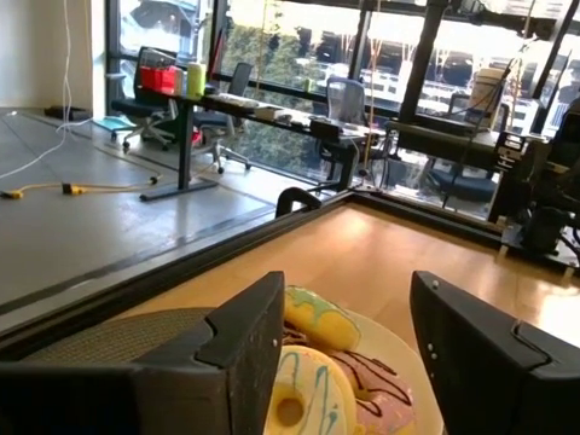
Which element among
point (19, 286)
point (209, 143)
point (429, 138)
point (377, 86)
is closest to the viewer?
point (429, 138)

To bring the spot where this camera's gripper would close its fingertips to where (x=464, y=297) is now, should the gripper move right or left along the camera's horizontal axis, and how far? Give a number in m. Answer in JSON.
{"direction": "right", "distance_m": 0.021}

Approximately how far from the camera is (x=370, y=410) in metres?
0.258

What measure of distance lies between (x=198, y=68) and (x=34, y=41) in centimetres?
303.9

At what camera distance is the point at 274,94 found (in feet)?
12.391

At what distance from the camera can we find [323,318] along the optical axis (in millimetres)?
305

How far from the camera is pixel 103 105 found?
470.8 cm

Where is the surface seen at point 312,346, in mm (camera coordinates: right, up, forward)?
(18, -103, 312)

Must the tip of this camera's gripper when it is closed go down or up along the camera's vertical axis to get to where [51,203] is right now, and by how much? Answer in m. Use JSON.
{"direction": "up", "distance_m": 0.113}

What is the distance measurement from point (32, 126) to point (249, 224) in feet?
9.936

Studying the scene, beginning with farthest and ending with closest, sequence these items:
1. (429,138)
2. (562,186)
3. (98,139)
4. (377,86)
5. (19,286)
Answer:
1. (98,139)
2. (377,86)
3. (19,286)
4. (429,138)
5. (562,186)

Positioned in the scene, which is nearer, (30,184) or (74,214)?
(74,214)

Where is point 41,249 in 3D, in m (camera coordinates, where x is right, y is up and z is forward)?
(-1.318, -0.171, 2.151)

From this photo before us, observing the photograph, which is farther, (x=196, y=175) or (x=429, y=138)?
(x=196, y=175)

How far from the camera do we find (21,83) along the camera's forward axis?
172.42 inches

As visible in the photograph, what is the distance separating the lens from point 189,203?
10.069 feet

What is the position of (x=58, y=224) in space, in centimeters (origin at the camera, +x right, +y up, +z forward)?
(-140.1, -4.1, 245.1)

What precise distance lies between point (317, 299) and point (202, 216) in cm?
265.1

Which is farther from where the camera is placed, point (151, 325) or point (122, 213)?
point (122, 213)

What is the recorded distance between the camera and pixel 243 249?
1.730ft

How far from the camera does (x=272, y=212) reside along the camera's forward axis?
10.459ft

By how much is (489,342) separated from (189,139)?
320.5cm

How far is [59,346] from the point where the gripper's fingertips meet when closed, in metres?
0.301

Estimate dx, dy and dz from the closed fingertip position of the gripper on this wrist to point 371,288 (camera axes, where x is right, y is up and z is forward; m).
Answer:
(0.087, -0.070, 0.382)

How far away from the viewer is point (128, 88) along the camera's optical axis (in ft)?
15.206

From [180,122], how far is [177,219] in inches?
31.83

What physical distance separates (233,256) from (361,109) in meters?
3.076
